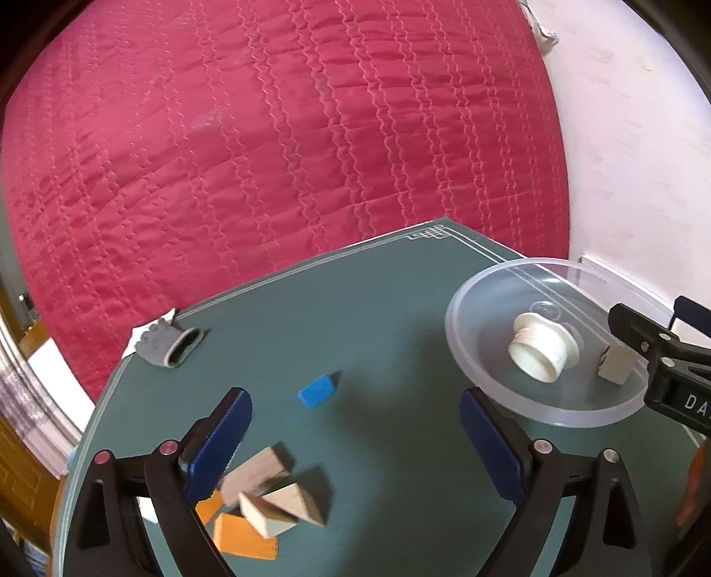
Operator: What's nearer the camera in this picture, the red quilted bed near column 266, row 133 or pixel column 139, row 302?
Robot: red quilted bed near column 266, row 133
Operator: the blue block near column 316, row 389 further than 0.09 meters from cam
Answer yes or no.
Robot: yes
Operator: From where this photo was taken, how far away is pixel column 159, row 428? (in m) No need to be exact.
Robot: 0.25
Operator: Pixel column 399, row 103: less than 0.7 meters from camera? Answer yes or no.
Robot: yes
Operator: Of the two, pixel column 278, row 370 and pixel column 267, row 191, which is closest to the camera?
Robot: pixel column 278, row 370
